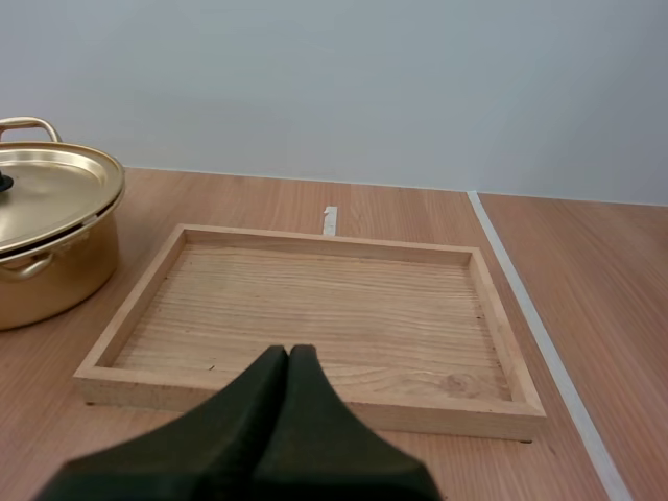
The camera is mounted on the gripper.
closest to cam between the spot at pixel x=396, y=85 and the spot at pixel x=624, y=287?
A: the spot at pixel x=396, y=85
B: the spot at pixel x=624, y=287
B: the spot at pixel x=624, y=287
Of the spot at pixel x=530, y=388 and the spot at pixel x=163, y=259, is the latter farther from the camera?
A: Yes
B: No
A: Yes
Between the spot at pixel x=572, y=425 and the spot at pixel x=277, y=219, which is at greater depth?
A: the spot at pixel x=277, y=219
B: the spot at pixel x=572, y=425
A: the spot at pixel x=277, y=219
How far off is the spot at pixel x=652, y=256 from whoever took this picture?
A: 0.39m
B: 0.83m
A: 0.39m
